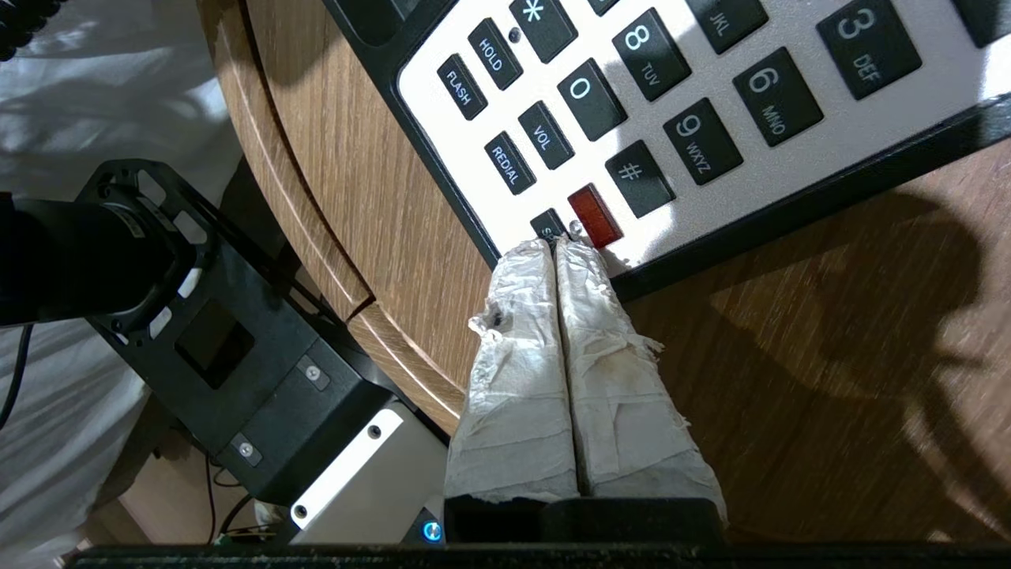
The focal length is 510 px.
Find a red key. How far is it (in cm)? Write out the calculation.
Location: (594, 216)
Opposite edges: (579, 189), (611, 244)
Size in the image = √((611 - 579)² + (244 - 189)²) = 64 px
Physical size ≈ 1.5 cm
Depth = focal length × physical size / size in the image = 510 × 1.5 / 64 = 12.0 cm
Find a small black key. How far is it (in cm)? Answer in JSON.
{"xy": [546, 226], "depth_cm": 12.9}
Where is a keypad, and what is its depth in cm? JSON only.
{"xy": [711, 78], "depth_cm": 9.7}
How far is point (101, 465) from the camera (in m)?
0.988
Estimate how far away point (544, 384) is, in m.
0.083
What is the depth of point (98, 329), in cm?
43.0
